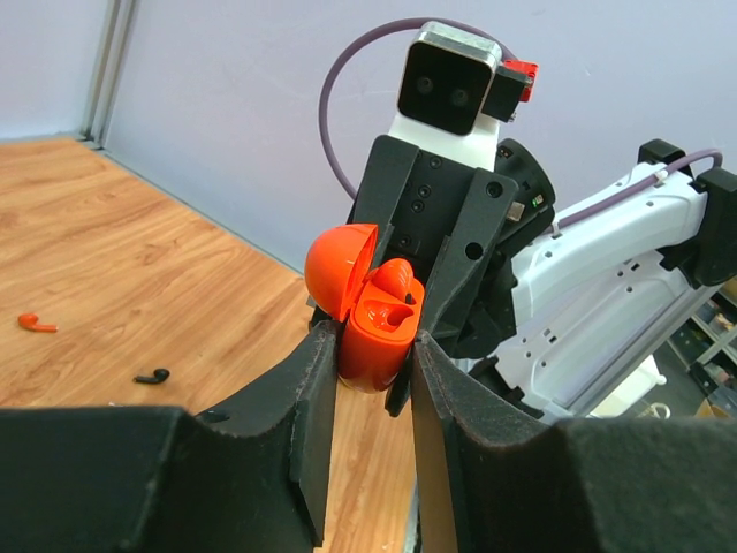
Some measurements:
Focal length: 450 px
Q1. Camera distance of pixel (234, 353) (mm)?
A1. 532

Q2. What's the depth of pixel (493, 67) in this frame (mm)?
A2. 204

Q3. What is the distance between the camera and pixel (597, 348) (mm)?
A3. 450

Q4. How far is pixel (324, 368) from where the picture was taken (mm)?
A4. 107

